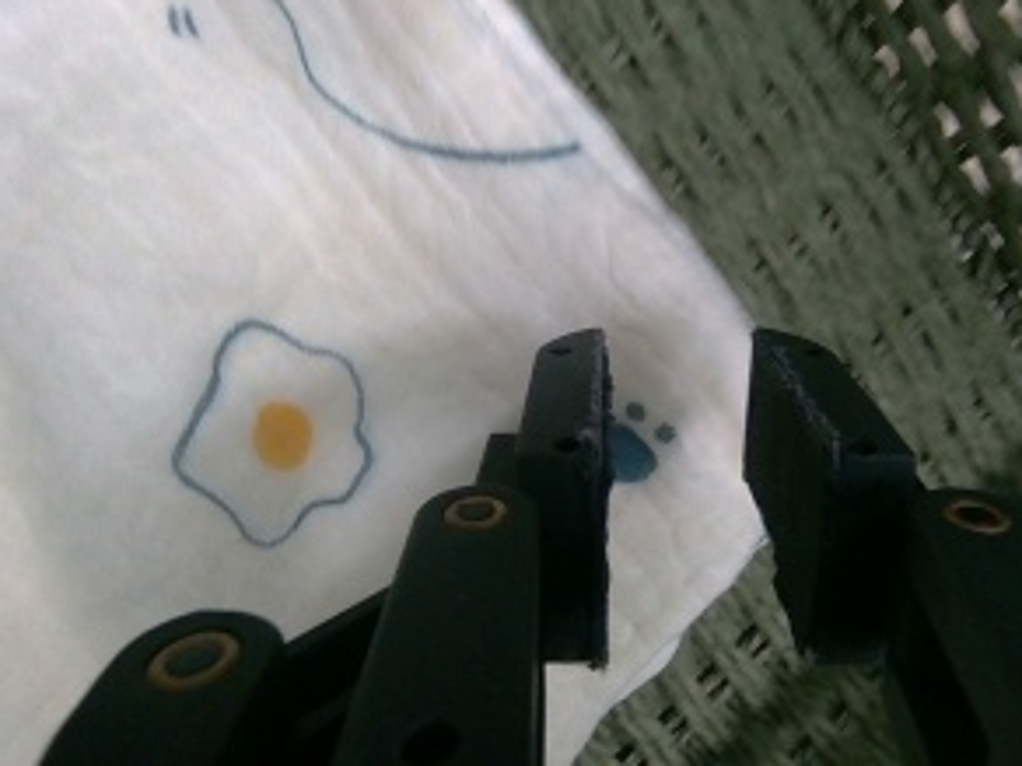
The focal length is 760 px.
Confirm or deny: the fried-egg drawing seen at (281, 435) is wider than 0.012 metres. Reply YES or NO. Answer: YES
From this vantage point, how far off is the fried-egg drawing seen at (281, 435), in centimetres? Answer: 11 centimetres
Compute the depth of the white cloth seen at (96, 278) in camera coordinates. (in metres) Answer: 0.10 metres
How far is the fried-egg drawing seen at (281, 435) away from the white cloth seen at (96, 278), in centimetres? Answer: 3 centimetres
